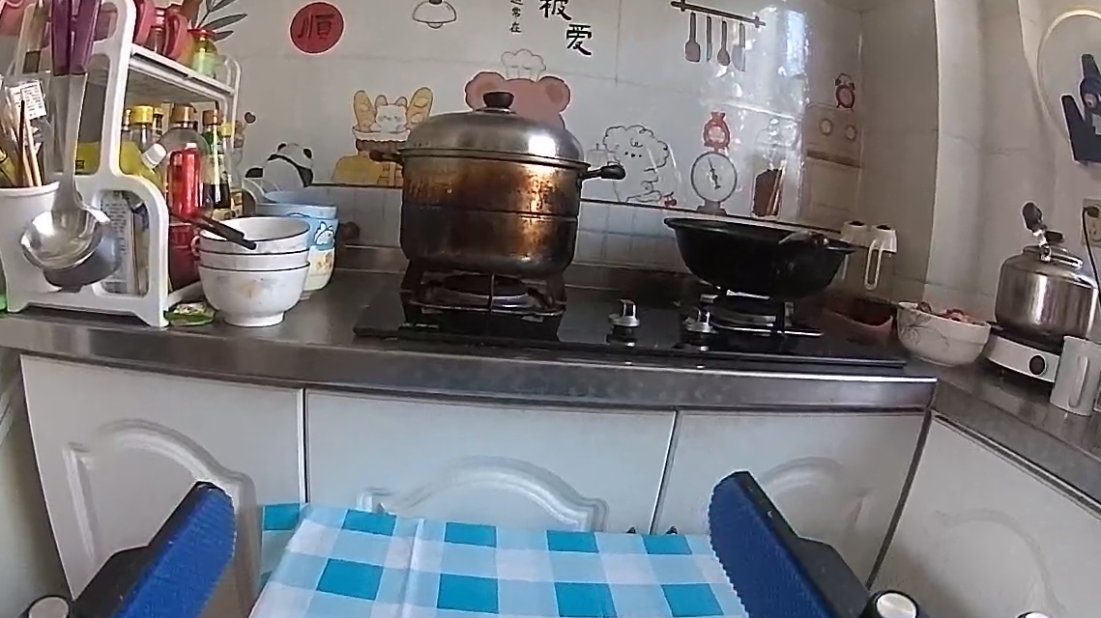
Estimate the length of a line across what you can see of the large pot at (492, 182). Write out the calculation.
Physical size ≈ 27.0 cm
Edge pixels: (406, 142), (573, 249)
Apparent size = √((573 - 406)² + (249 - 142)²) = 198 px
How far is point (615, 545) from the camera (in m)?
0.62
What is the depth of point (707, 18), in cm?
102.4
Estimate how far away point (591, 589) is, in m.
0.54
